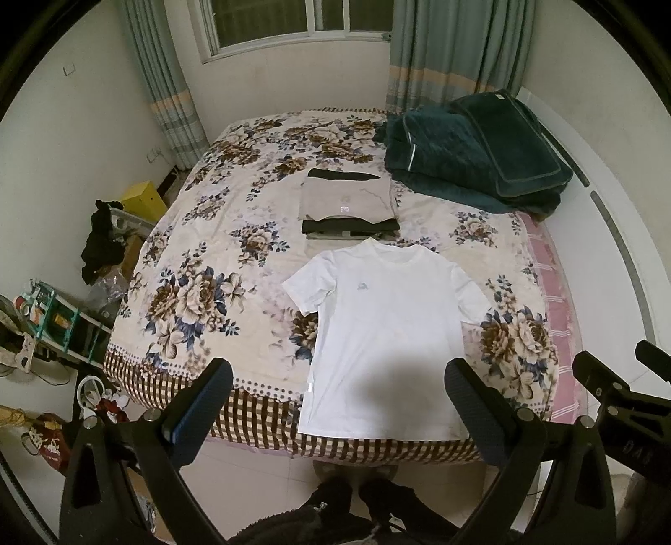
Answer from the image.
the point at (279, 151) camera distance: 108 cm.
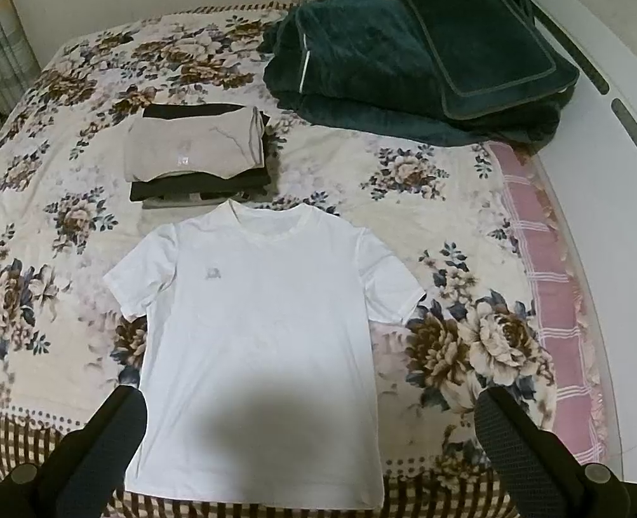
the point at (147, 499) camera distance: 52 cm.
